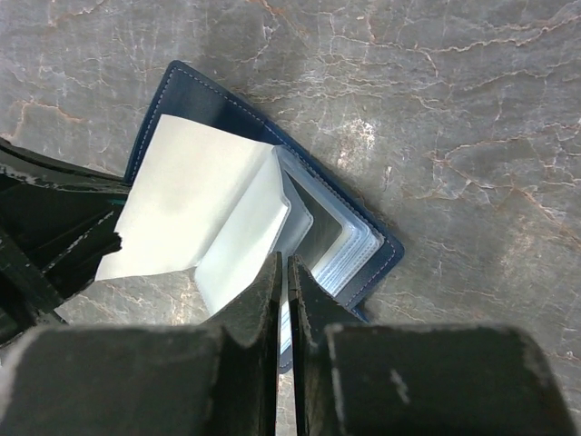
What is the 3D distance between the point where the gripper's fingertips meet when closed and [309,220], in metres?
0.031

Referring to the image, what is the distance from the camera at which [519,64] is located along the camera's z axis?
5.48 inches

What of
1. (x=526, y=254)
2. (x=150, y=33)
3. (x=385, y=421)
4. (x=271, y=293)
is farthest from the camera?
(x=150, y=33)

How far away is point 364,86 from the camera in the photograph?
16.8 cm

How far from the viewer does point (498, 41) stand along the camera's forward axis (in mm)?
141

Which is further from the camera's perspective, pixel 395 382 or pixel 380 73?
pixel 380 73

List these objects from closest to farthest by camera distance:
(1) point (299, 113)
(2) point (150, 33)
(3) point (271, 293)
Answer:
(3) point (271, 293)
(1) point (299, 113)
(2) point (150, 33)

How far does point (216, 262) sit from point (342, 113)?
104 millimetres

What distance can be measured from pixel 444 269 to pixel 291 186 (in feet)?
0.266

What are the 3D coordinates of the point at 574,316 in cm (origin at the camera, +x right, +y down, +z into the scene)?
(11.7, 4.0, 14.4)

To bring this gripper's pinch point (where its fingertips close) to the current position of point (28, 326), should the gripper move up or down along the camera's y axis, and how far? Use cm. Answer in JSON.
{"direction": "down", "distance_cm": 2.8}

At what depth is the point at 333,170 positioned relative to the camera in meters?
0.182

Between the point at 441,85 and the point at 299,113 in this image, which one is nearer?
the point at 441,85

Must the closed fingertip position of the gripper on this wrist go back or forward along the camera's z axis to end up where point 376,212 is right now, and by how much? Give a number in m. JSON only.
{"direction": "forward", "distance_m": 0.026}

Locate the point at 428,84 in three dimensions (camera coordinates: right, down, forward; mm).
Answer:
(62, -59, 155)

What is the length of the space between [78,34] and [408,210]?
0.856 feet

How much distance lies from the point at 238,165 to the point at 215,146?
16 millimetres

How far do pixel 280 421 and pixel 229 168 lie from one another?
0.162 m

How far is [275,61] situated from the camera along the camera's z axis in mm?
187

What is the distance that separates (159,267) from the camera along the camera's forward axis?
0.646ft

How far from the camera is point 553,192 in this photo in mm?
141

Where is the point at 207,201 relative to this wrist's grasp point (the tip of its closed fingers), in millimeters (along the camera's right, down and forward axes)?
(-39, -27, 31)

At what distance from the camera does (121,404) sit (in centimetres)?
3.0

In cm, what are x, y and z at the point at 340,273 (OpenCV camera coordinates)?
(2.5, 2.6, 17.3)

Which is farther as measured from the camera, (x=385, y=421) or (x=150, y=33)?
(x=150, y=33)

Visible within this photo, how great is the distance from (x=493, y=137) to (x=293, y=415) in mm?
189

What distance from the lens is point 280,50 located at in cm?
18.5
